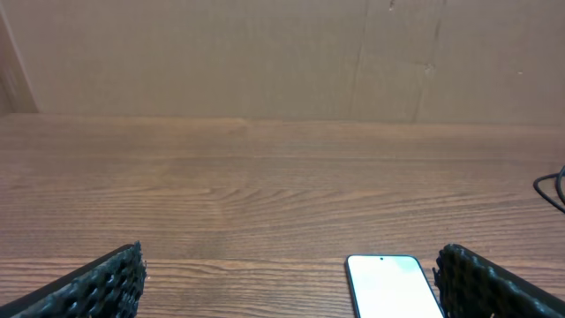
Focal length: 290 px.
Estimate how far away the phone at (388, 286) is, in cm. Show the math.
Real size ≈ 7.6 cm
Edge pixels: (350, 286), (429, 286)
Size in the image = 429 - 350 = 79 px
Distance = focal length * real size / size in the image = 290 * 7.6 / 79 = 27.9 cm
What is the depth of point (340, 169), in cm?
45.6
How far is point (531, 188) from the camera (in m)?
0.427
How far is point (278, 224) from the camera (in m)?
0.346
